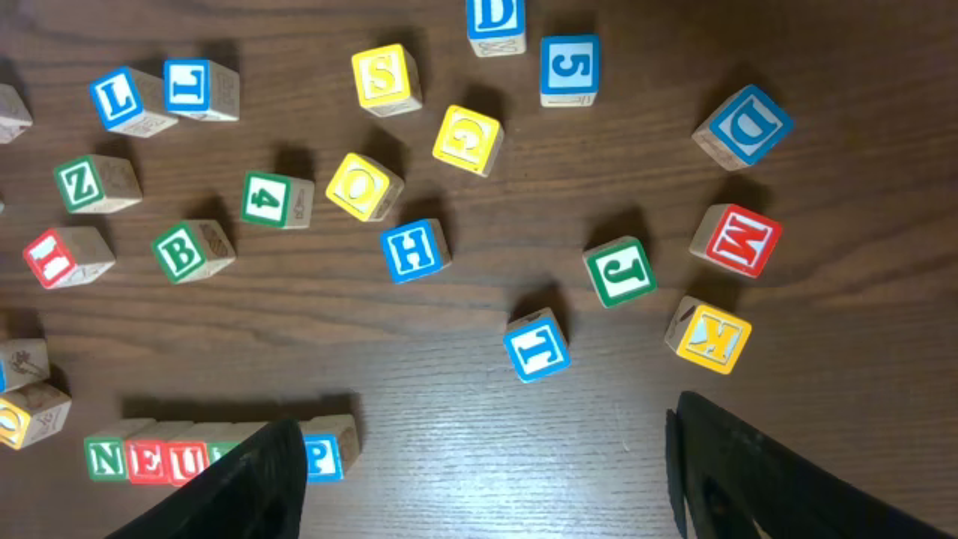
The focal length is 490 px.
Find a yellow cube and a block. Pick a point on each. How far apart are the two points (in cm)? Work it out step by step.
Yellow cube: at (383, 66), depth ≈ 27.0 cm
Block: at (743, 129), depth ≈ 24.5 cm
Gap in the image plane ≈ 19.1 cm
Depth gap = 27.0 − 24.5 = 2.5 cm
Distance = √(gap in the image plane² + depth gap²) = √(19.1² + 2.5²) = 19.3 cm
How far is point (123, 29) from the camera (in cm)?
32.2
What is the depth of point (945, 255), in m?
0.264
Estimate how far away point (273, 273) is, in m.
0.324
